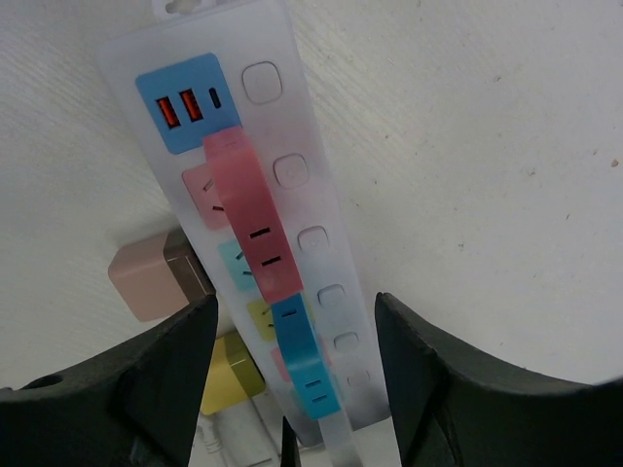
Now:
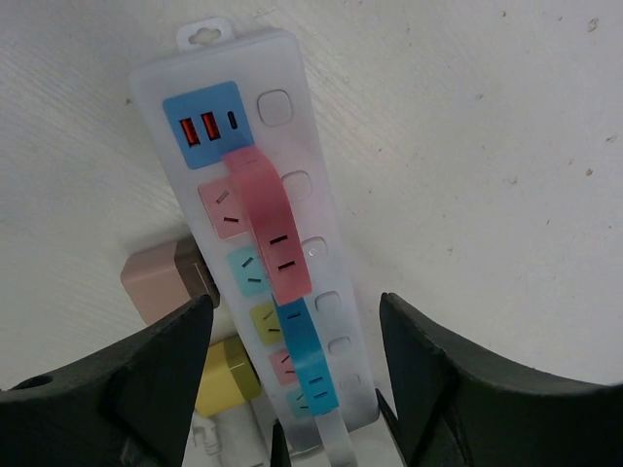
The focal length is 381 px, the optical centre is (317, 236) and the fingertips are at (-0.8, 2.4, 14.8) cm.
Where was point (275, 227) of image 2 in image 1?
[255, 219]
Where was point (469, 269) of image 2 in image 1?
[482, 265]
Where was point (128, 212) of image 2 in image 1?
[114, 202]
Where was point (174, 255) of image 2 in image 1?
[164, 247]
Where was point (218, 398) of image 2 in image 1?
[219, 395]
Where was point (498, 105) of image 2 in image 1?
[518, 88]
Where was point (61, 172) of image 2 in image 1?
[42, 158]
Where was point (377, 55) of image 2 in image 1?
[384, 32]
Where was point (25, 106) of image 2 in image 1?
out of view
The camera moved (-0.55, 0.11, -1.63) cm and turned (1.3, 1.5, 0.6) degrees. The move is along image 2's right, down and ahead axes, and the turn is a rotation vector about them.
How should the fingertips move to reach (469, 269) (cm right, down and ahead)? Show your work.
Match in image 1: (482, 265)
Lens distortion: small
Without the rotation = (482, 265) rotated by (-1.3, -1.5, -0.6) degrees = (471, 272)
Parallax in y = 272 - 269 = 3 px, too small to triangulate
Estimated depth: about 30.6 cm
Right of the camera = (x - centre x) * depth / focal length = (469 - 317) * 30.6 / 381 = 12.2 cm
Down from the camera = (y - centre y) * depth / focal length = (269 - 236) * 30.6 / 381 = 2.7 cm
From the fingertips = (right, down, depth) - fingertips = (12.2, 2.7, 30.6) - (-0.8, 2.4, 14.8) = (13.0, 0.3, 15.8) cm
Between the fingers? no
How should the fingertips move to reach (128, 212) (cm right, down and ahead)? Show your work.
Match in image 1: (114, 202)
Lens distortion: small
Without the rotation = (114, 202) rotated by (-1.3, -1.5, -0.6) degrees = (101, 212)
Parallax in x = 101 - 128 = -27 px
Pixels from centre = 101 - 317 = -216 px
Depth = (focal length * move right - pixels from centre * move ahead) / parallax = (381 * (-0.55) - (-216) * (-1.63)) / (-27) = (-209.55 - 352.08) / (-27) = -561.63 / (-27) = 20.8 cm
Right of the camera: about -10.5 cm
Down from the camera: about -1.3 cm
From the fingertips = (right, down, depth) - fingertips = (-10.5, -1.3, 20.8) - (-0.8, 2.4, 14.8) = (-9.7, -3.7, 6.0) cm
Between the fingers? no
